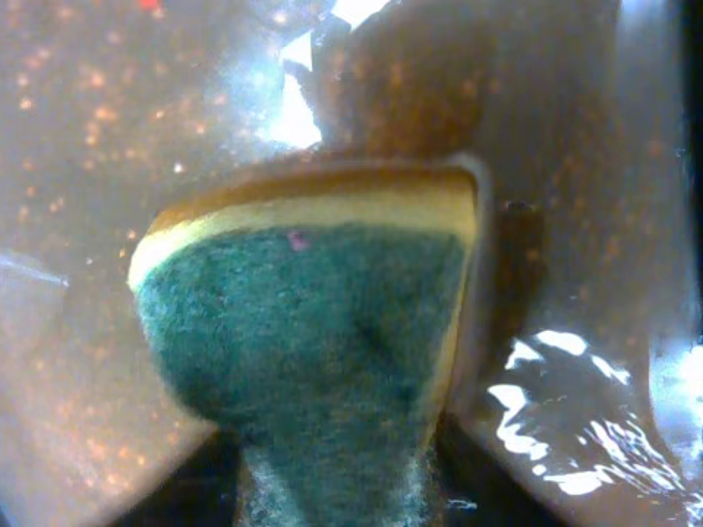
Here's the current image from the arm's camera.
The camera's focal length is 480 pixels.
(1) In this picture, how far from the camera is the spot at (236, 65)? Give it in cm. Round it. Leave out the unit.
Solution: 8
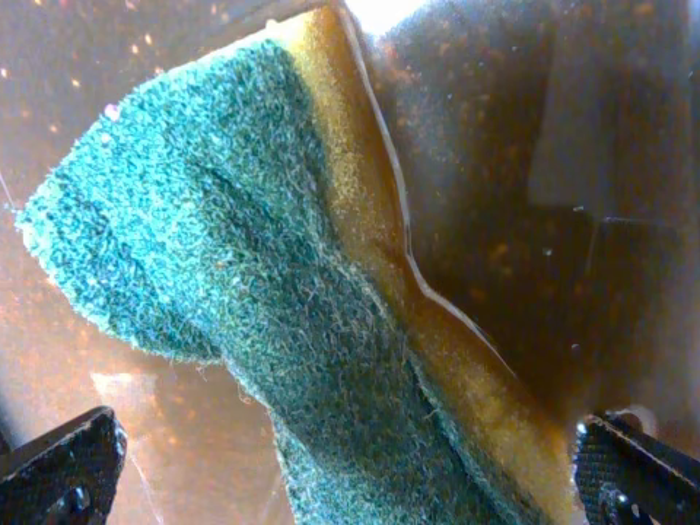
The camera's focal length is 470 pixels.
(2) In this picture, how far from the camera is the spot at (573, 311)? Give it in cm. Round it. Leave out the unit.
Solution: 9
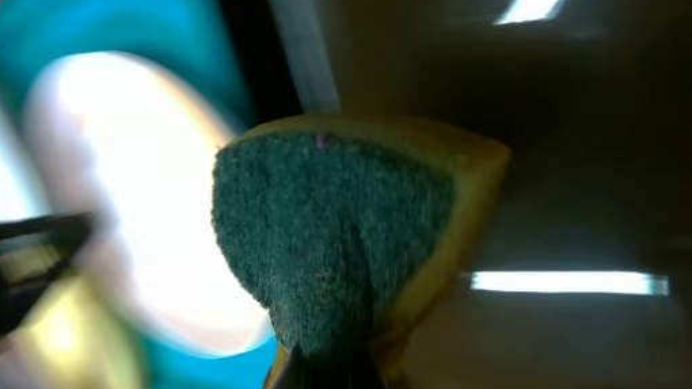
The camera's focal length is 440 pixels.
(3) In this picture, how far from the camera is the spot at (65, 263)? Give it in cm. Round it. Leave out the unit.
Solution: 27
